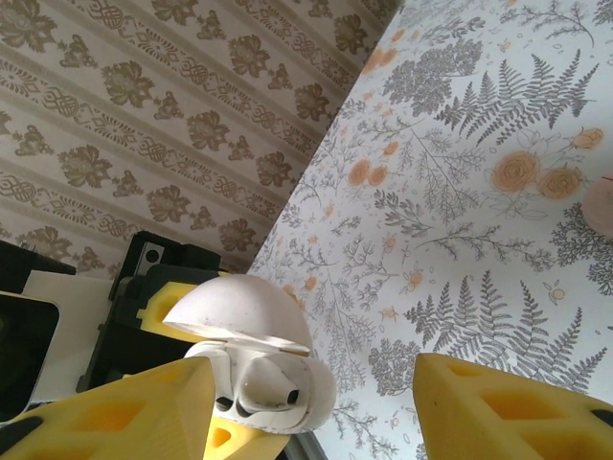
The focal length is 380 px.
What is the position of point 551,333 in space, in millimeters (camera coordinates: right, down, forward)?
(167, 72, 256)

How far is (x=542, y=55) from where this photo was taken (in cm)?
35.3

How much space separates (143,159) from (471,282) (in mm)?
519

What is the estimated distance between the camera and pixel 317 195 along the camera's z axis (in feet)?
1.879

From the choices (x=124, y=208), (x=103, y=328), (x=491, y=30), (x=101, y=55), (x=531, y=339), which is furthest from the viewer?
(x=124, y=208)

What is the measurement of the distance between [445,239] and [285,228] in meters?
0.303

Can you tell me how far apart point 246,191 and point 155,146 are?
17.2 cm

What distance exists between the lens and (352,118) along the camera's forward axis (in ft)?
1.906

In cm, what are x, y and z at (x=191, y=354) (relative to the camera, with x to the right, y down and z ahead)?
(-3.6, 3.8, 11.3)

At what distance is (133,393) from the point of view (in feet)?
0.235

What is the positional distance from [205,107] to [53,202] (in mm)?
276

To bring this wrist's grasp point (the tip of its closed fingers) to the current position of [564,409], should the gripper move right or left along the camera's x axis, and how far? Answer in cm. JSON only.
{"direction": "right", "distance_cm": 4.3}

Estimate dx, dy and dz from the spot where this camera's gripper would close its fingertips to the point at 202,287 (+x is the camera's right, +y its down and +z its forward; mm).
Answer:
(-32, -19, 14)

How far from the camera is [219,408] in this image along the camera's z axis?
106 millimetres

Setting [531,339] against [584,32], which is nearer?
[531,339]

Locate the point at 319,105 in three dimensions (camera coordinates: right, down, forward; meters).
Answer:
(0.019, -0.232, 0.700)

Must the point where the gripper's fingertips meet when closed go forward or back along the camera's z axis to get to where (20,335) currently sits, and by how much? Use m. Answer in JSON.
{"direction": "forward", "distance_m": 0.034}

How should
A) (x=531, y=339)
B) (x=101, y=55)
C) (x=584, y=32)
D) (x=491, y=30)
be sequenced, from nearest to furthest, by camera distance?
(x=531, y=339)
(x=584, y=32)
(x=491, y=30)
(x=101, y=55)

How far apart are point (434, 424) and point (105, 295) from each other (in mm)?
151

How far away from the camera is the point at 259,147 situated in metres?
0.675

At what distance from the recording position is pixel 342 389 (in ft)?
1.255

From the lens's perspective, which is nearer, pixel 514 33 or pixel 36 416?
pixel 36 416

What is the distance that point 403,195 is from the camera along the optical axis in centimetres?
42.5

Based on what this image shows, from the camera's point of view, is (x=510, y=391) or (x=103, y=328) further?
(x=103, y=328)

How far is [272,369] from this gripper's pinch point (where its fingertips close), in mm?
13

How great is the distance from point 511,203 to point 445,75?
0.212 metres

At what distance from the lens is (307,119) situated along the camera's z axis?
698mm
